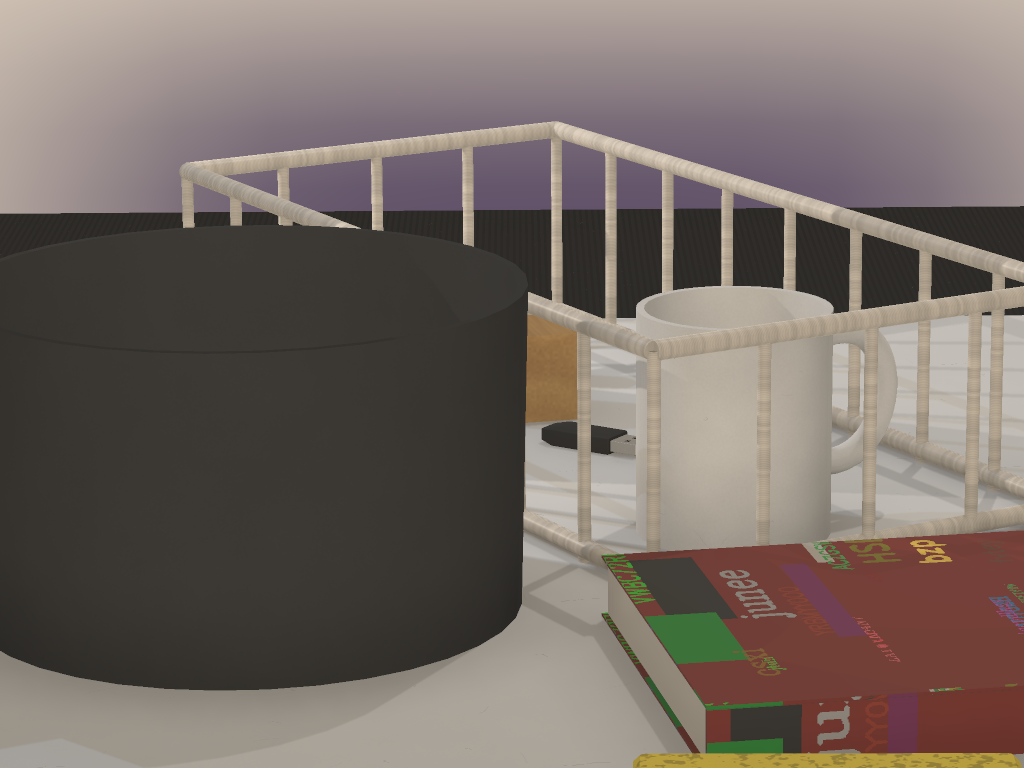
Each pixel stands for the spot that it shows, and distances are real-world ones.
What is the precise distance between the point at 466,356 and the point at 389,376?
0.111 ft

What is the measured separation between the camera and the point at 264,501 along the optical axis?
1.269m

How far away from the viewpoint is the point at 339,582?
128.3 cm

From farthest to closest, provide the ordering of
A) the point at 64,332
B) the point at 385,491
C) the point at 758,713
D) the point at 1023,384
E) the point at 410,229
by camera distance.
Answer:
the point at 410,229 > the point at 1023,384 > the point at 64,332 > the point at 385,491 > the point at 758,713

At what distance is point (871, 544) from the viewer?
136.6 cm

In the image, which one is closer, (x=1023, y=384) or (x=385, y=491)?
(x=385, y=491)

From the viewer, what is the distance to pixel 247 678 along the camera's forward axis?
1285mm

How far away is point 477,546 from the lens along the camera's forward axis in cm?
131.9

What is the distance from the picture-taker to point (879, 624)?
50.28 inches

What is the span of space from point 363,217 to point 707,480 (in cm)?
462.8

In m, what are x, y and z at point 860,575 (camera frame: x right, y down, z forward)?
(0.119, 0.065, 1.330)

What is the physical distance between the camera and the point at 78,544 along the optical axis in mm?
1286

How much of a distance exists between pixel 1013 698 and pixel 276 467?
24.8 cm

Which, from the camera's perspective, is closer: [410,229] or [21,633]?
[21,633]

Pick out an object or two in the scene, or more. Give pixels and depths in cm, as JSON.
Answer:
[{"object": "pot", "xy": [259, 454], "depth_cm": 126.4}]

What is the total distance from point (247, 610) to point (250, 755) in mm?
69

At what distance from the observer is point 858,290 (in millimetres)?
1577

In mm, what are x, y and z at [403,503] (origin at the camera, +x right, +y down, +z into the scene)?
(-36, 39, 1288)
